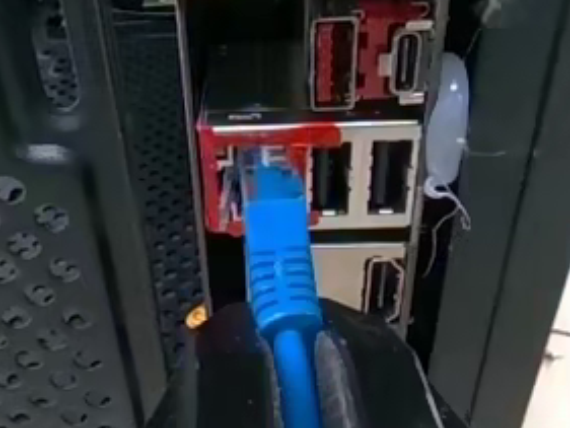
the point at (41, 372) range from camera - 5.6 in
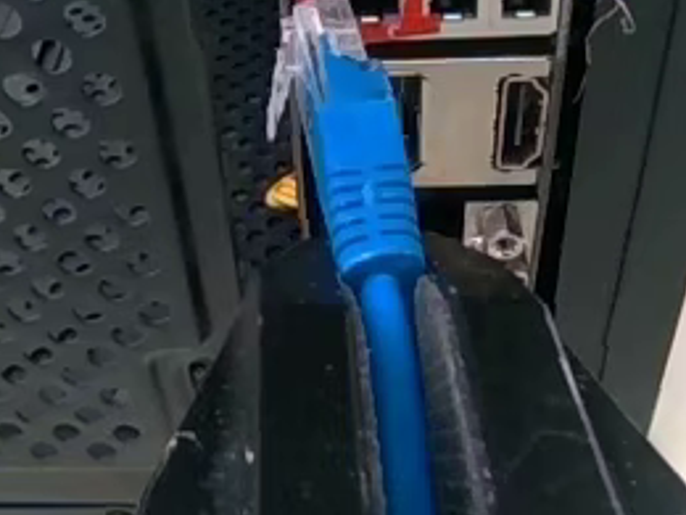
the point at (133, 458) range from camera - 7.4 in
